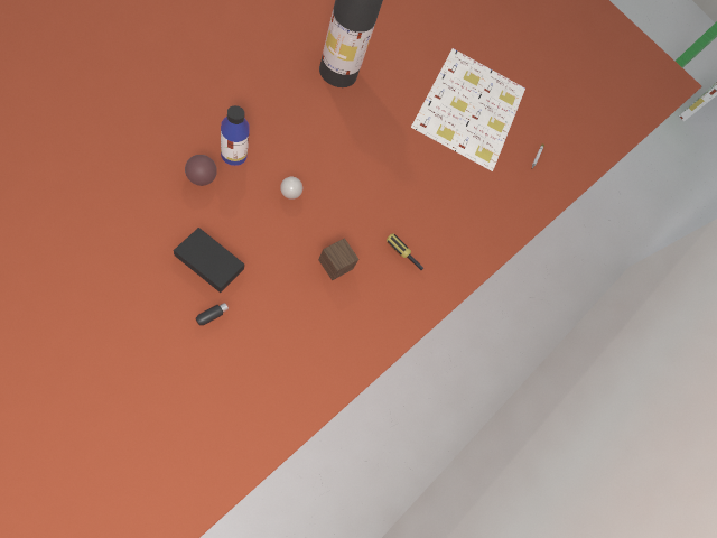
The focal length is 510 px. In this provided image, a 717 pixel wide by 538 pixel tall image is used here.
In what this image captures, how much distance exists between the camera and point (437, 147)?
45.01 inches

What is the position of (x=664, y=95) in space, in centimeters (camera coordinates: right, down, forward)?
(85.1, -48.1, 142.1)

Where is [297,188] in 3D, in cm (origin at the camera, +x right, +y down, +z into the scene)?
(-11.5, -15.1, 96.8)

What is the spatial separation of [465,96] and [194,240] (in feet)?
2.41

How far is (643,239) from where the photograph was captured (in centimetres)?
210.8

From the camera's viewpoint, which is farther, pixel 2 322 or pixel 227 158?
pixel 227 158

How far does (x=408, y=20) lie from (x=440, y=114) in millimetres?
291

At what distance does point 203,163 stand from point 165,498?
55.2cm

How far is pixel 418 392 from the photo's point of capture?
5.287 ft

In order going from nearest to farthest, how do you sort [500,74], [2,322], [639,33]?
[2,322] < [500,74] < [639,33]

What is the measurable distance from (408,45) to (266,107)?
0.42 metres

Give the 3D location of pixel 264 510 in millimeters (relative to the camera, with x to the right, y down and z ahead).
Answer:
(-252, 649, 1376)

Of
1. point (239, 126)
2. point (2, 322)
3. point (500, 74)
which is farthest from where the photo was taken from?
point (500, 74)

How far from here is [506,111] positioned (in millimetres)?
1242

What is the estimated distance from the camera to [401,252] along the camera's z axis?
995 mm

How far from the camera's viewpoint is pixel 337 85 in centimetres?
113.6

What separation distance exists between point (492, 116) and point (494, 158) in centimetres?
12.5

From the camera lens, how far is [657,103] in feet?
4.59

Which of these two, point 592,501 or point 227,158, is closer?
point 592,501

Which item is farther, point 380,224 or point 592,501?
point 380,224

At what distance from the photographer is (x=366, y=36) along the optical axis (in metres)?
1.03

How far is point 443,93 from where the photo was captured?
1213 millimetres

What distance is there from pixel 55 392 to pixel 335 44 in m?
0.81
